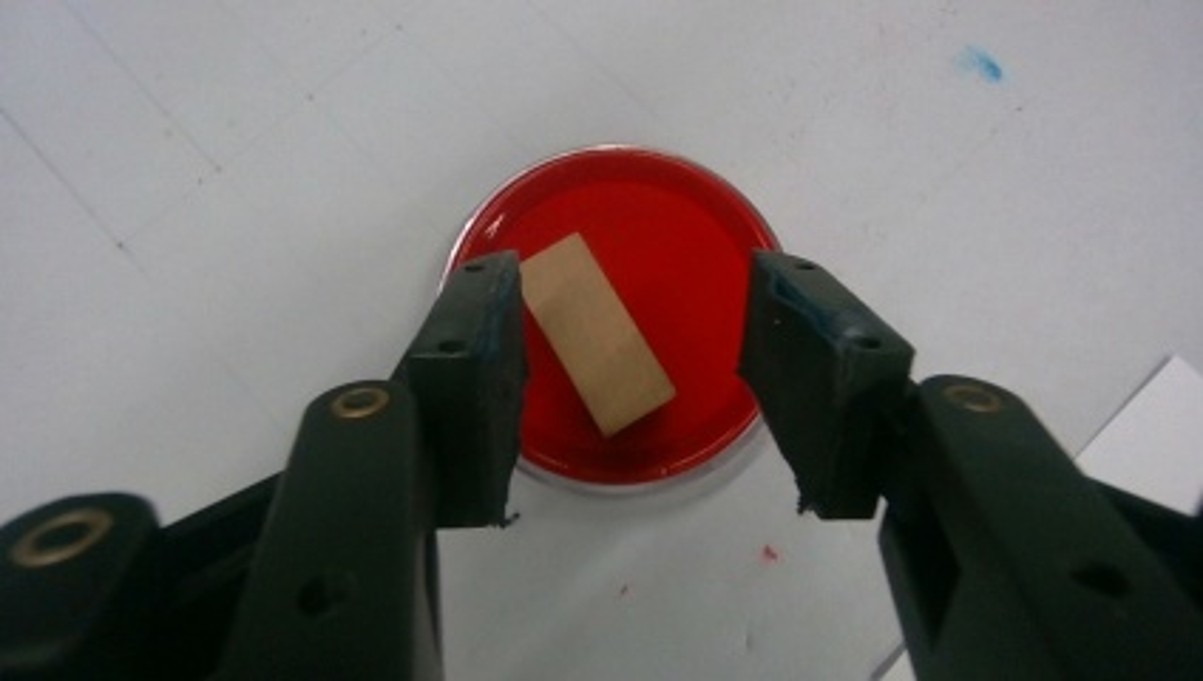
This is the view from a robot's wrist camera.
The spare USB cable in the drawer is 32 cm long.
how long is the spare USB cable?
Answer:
32 cm
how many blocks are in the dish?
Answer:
One
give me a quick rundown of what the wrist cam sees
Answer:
A dark two-jaw gripper is open above a round red dish on a white surface. A rectangular tan block lies in the dish, between the jaws and nearer the left one. The surface has a few faint lines and small coloured marks, and there's a white sheet-like piece at the right edge.
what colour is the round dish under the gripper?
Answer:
Red
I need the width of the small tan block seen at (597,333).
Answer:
about 15 millimeters
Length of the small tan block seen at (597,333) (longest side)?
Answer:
about 33 millimeters
